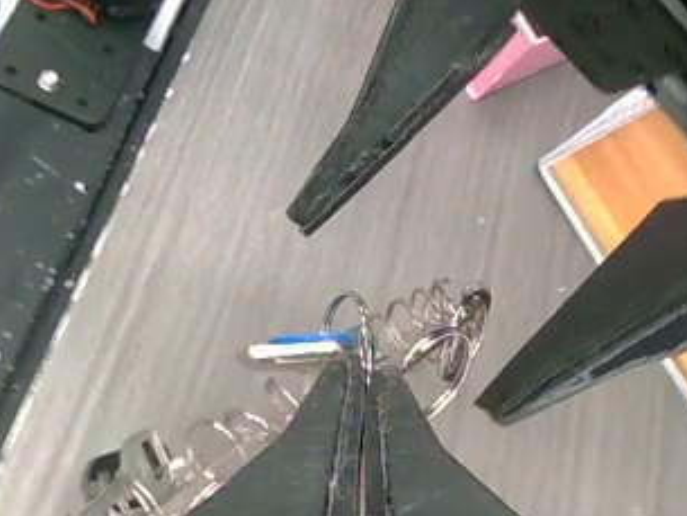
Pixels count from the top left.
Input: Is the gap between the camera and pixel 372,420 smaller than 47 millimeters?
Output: nope
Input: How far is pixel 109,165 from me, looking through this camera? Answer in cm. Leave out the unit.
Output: 49.9
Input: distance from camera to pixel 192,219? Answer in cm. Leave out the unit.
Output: 50.8
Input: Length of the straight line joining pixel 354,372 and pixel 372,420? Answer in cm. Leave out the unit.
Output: 2.5
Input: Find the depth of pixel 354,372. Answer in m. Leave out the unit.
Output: 0.142
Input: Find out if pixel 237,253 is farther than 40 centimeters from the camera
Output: yep
